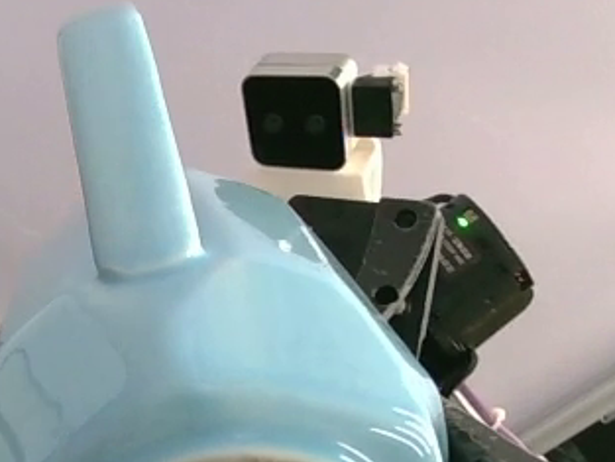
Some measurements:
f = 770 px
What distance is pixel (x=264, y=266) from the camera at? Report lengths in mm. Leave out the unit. 104
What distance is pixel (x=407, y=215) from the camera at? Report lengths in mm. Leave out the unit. 307
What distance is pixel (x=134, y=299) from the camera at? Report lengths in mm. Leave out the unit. 96
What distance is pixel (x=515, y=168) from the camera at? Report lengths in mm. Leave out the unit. 805
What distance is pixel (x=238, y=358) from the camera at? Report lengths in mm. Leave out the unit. 87
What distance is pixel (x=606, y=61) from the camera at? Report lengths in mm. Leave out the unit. 792
